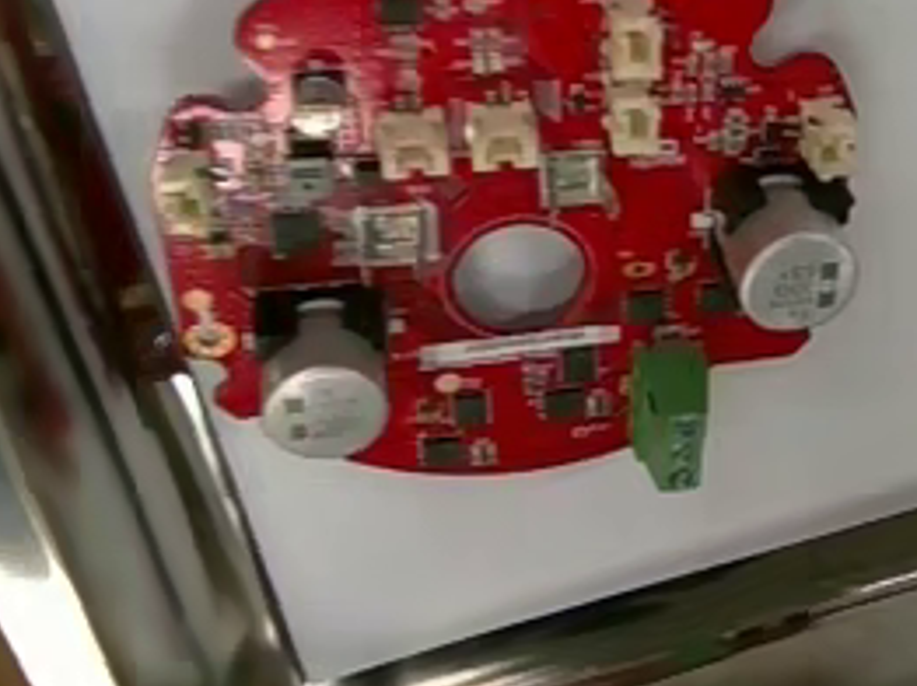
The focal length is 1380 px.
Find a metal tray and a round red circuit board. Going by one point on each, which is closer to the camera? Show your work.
Metal tray: pixel (852, 565), depth ≈ 23.0 cm
Round red circuit board: pixel (505, 201), depth ≈ 18.3 cm
Comparison: 18.3 < 23.0
Answer: round red circuit board
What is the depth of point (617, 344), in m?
0.202
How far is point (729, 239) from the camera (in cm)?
18.5
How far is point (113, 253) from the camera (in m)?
0.184
